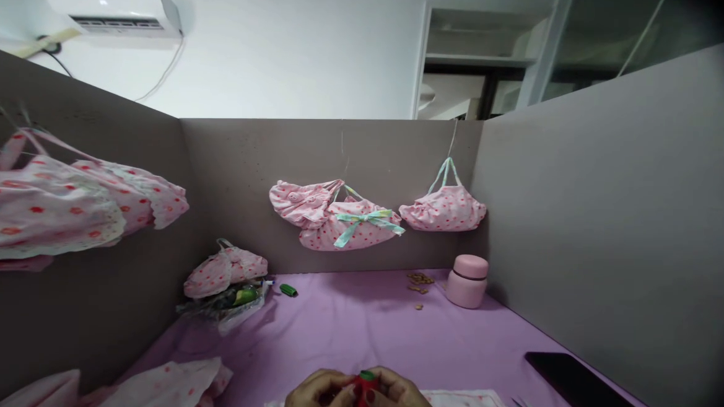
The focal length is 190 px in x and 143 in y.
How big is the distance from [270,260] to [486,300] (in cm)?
62.3

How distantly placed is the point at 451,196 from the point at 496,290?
35.6 centimetres

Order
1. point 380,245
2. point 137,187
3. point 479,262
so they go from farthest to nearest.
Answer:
1. point 380,245
2. point 479,262
3. point 137,187

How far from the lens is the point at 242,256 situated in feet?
1.56

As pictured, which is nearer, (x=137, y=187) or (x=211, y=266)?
(x=137, y=187)

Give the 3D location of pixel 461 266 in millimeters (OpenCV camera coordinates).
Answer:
(241, 209, 507)

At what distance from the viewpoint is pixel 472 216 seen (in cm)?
55.4

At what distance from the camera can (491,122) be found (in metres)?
0.57

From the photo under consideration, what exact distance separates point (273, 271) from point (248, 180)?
39.6cm

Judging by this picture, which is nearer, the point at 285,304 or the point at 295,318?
the point at 295,318

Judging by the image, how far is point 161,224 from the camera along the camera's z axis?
23.4cm

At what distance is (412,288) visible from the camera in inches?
22.41

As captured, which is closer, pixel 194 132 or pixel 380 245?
pixel 194 132

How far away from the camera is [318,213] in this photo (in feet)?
1.41

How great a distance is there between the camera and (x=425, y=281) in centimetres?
61.9

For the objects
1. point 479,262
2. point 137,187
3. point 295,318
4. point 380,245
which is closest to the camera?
point 137,187

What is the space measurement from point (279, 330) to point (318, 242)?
25.8 centimetres

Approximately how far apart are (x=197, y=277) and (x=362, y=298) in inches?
16.39

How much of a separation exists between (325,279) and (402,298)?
0.768ft

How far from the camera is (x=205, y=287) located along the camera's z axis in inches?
15.02

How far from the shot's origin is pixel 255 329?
1.196ft

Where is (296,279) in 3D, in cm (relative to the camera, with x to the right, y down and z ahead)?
(-20.6, 31.8, 56.5)

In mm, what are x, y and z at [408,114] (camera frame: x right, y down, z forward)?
(459, -1224, 2169)
